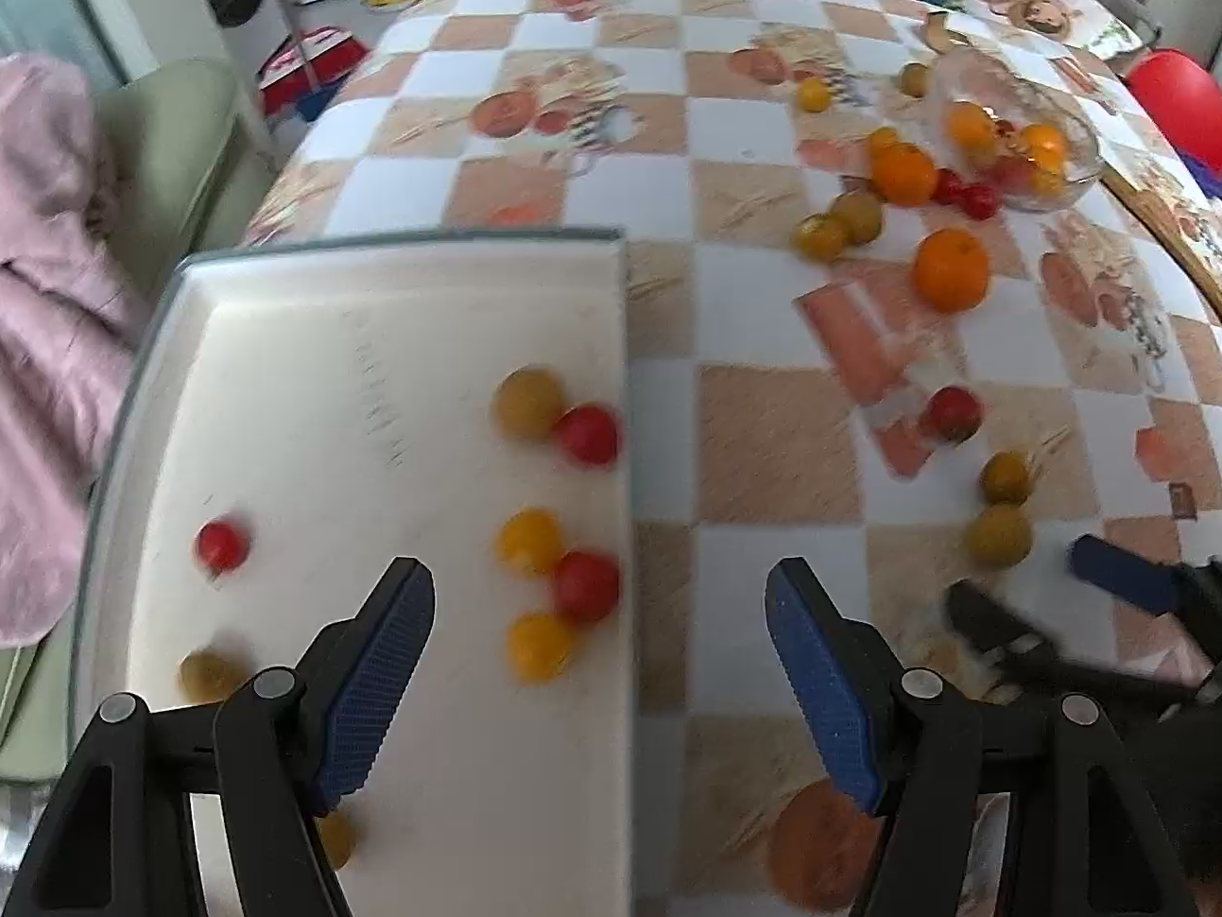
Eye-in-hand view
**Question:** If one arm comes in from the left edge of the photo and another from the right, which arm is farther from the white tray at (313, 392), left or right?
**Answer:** right

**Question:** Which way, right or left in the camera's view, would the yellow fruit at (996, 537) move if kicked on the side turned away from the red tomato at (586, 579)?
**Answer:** left

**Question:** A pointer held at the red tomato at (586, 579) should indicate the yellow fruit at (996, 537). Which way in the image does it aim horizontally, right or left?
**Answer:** right

